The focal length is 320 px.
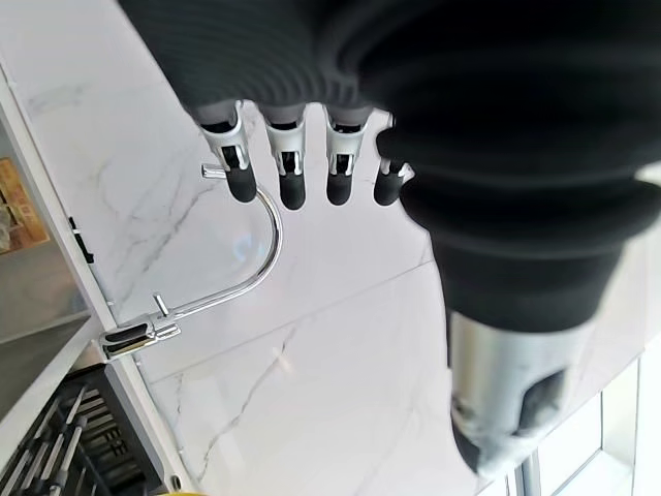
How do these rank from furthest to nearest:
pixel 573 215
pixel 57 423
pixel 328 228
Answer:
pixel 328 228 > pixel 57 423 > pixel 573 215

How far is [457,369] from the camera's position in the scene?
72 millimetres

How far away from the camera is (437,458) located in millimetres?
977

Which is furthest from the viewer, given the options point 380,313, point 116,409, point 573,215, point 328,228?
point 380,313

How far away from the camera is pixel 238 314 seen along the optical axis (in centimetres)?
66.5

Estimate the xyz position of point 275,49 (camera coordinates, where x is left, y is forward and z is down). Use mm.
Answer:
(11, 60, -41)

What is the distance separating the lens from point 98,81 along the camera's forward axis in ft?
1.727

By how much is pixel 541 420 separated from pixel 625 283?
5.114 ft

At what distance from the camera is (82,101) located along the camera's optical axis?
20.48 inches

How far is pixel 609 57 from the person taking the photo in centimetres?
4.3

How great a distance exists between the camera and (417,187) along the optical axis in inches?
2.40

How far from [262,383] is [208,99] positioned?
2.320 ft

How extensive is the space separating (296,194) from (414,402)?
0.886 meters

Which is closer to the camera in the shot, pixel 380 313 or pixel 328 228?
pixel 328 228

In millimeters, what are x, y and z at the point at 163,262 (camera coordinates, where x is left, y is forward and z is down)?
(318, 596, -8)

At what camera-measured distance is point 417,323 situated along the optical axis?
87.6 centimetres

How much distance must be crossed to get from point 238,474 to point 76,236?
58.0 cm

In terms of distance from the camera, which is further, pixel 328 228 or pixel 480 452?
pixel 328 228

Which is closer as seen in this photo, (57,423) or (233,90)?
(233,90)

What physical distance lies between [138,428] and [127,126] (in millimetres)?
489

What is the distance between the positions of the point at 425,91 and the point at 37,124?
68.5 cm

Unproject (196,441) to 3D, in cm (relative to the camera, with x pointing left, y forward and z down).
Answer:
(28.4, 66.1, 35.9)

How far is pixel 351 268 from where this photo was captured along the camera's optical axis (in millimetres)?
765
